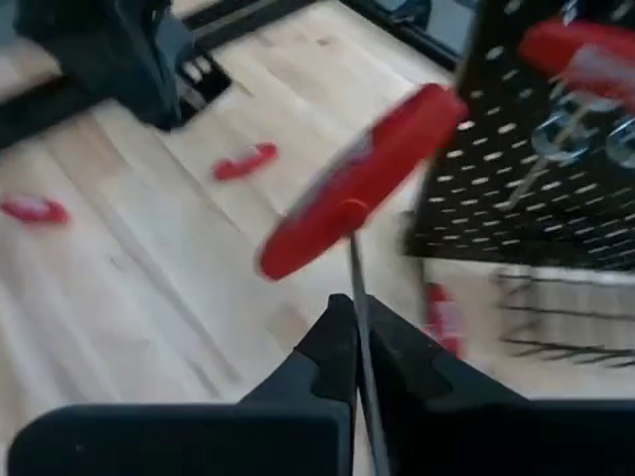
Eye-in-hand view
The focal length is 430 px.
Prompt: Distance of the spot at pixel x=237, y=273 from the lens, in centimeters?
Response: 42.3 cm

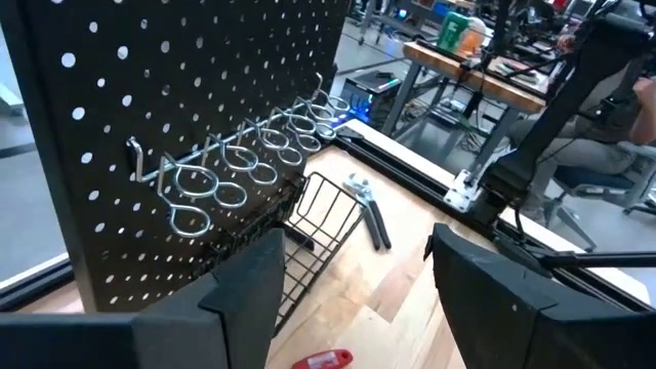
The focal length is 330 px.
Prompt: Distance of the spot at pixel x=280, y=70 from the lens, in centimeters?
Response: 29.9 cm

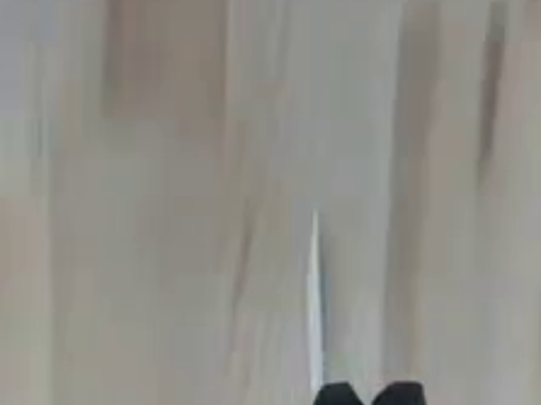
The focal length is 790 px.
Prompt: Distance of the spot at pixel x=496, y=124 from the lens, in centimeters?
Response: 20.8 cm

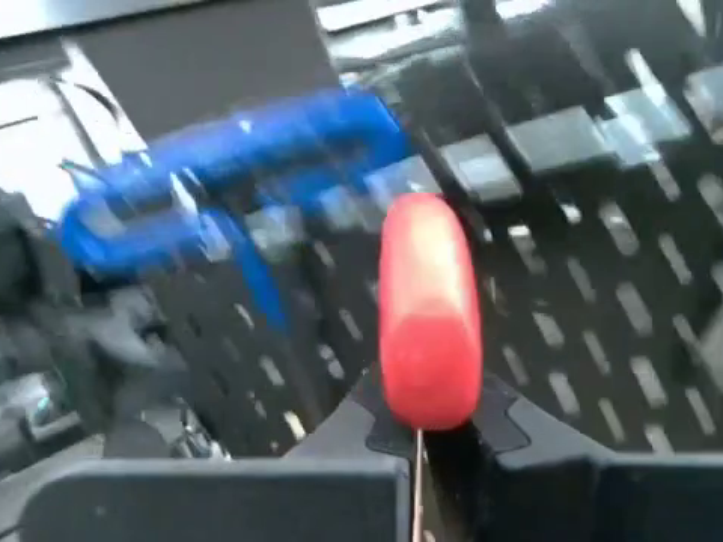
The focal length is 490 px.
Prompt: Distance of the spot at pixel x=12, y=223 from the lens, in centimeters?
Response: 29.7 cm

